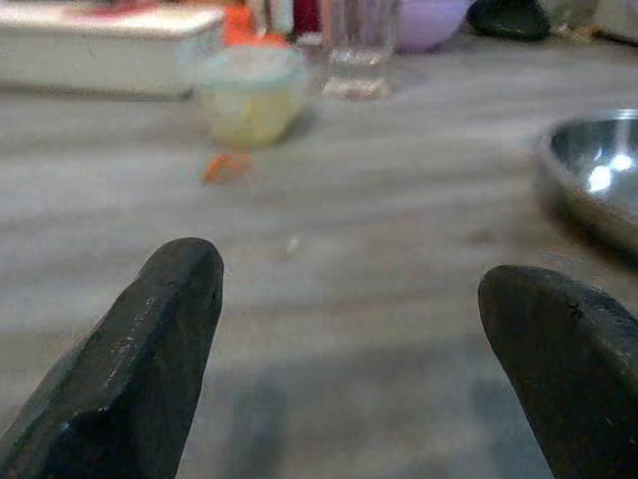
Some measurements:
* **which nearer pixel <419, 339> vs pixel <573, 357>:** Pixel <573, 357>
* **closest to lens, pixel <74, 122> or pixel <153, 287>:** Pixel <153, 287>
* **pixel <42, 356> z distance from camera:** 15.3 centimetres
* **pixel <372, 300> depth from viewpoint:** 17.6 centimetres
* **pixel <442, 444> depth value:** 12.7 centimetres
